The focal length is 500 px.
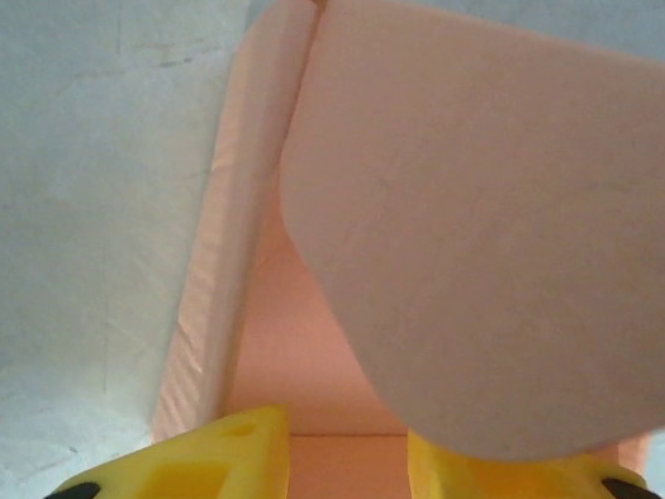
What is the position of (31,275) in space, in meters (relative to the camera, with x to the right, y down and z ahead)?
(-0.067, 0.006, 0.111)

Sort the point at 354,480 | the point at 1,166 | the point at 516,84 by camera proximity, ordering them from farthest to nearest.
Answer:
the point at 354,480
the point at 1,166
the point at 516,84

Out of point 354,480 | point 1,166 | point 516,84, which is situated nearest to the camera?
point 516,84

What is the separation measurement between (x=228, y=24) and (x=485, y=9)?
0.093 m

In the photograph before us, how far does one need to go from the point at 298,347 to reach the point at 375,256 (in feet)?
0.241

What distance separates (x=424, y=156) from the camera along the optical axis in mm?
72

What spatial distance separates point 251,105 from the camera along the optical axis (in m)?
0.107

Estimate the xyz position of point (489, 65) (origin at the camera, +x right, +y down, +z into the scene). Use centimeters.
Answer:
(2.1, -2.5, 6.7)

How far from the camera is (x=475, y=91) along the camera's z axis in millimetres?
67

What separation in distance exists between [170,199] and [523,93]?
3.53 inches

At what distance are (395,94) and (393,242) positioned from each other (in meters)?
0.024

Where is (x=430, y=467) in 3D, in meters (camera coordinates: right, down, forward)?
(0.014, 0.032, 0.073)

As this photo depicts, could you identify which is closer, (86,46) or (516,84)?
(516,84)

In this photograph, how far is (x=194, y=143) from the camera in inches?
4.95

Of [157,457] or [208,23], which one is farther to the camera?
[208,23]

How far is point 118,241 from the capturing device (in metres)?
0.119

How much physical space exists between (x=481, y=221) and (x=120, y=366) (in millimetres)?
97

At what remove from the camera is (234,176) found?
0.358ft

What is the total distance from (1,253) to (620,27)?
237 mm

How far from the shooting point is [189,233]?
5.00 inches

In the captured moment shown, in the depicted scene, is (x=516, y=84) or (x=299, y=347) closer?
(x=516, y=84)

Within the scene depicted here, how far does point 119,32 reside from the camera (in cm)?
11.5

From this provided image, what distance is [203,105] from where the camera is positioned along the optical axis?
0.413 feet
